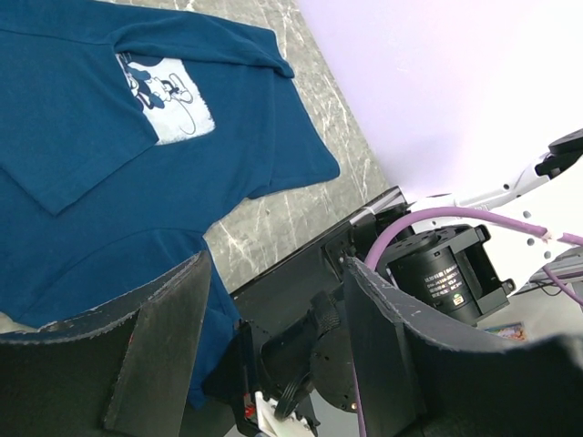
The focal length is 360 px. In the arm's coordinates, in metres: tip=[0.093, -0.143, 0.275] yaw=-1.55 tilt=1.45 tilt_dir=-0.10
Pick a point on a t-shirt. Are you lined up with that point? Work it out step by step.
T-shirt: pixel (147, 118)
Going straight down, the gripper lands at: (80, 342)
Gap right in the image: about -0.003 m
Gap up in the image: about 0.264 m
Image right, in the arm's axes = (cos(yaw), sin(yaw)) = (cos(-1.55), sin(-1.55)) = (0.021, -1.000)
Image up, in the arm's axes = (-sin(yaw), cos(yaw)) = (1.000, 0.021)
Move = gap right * image right + gap up * image up = -0.003 * (0.021, -1.000) + 0.264 * (1.000, 0.021) = (0.264, 0.009) m
Target = tip + move = (0.093, -0.143) + (0.264, 0.009) = (0.357, -0.134) m
Distance to move = sqrt(0.264^2 + 0.009^2) = 0.264 m
Lined up (within 0.02 m)? 0.264 >= 0.02, so no
